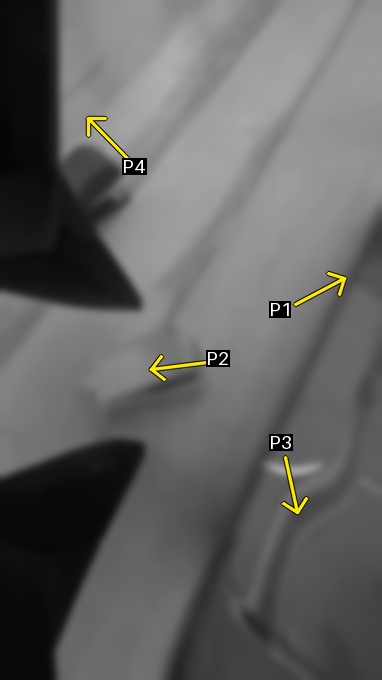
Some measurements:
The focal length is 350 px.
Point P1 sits 0.138 meters from the camera.
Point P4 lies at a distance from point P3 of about 0.210 meters.
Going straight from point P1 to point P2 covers 0.088 meters.
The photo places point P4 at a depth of 0.184 meters.
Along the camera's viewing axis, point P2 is 0.104 meters out.
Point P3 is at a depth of 0.105 meters.
